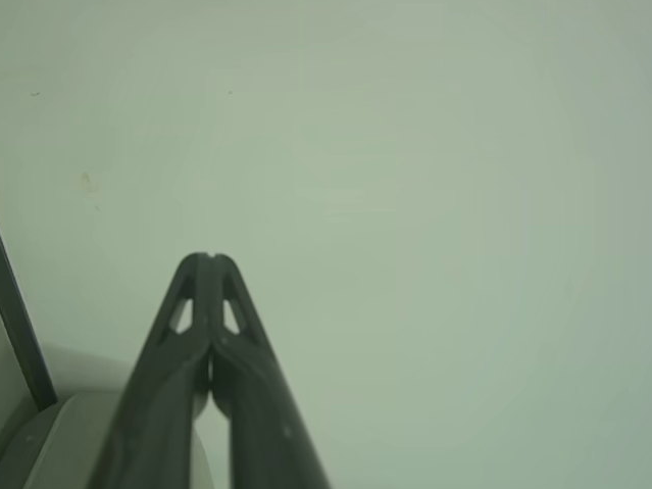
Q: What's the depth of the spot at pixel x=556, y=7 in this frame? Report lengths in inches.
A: approximately 24.2 in
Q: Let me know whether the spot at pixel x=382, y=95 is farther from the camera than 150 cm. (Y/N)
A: N
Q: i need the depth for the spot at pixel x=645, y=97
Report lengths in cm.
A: approximately 67.0 cm
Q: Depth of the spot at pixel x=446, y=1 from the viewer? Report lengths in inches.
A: approximately 23.6 in
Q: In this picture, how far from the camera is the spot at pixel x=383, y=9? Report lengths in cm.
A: approximately 59.7 cm
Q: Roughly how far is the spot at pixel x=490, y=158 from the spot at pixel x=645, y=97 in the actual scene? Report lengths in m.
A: approximately 0.179 m
